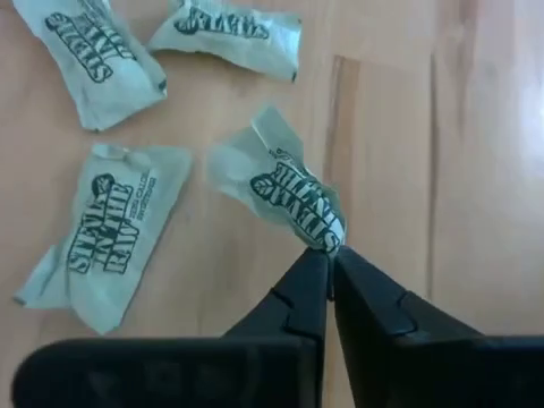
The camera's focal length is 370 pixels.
Q: the depth at the Stevia sachet @ column 286, row 189 in m? Use a full sentence.
A: In this image, the depth of the Stevia sachet @ column 286, row 189 is roughly 0.108 m.
Q: What distance is there between the point at column 430, row 26 and the Stevia sachet @ column 286, row 189 in m? Reply in plain English.
A: Straight-line distance, the point at column 430, row 26 to the Stevia sachet @ column 286, row 189: 0.110 m.
Q: Can you tell me whether the point at column 122, row 314 or the point at column 483, row 136 is closer to the camera? Use a full sentence.
A: Measured from the camera, the closer of the point at column 122, row 314 and the point at column 483, row 136 is the point at column 122, row 314.
Q: i need the depth for the point at column 430, row 26
(Unit: m) Use a full sentence.
A: The z-distance from the camera to the point at column 430, row 26 is 0.156 m.
Q: Looking at this photo, would you say the point at column 103, row 311 is nearer to the camera than the point at column 519, row 212?
A: Yes
